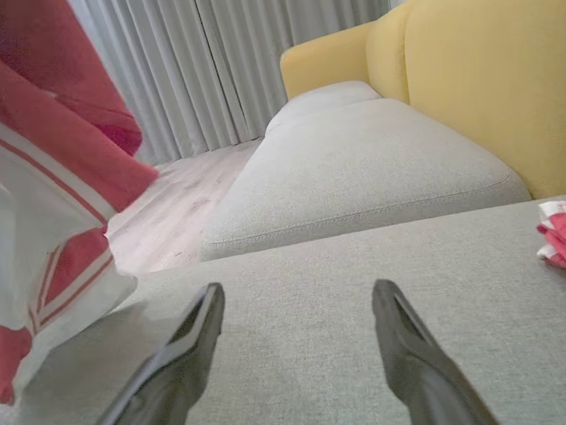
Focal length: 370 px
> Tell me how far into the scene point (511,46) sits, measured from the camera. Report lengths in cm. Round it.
61 cm
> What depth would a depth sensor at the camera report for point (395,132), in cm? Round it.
84 cm
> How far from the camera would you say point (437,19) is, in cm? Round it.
101 cm
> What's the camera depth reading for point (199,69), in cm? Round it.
362 cm
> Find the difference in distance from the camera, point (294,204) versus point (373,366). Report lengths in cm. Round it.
42 cm
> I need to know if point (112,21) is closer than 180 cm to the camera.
no
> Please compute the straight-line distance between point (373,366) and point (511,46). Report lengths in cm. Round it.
61 cm
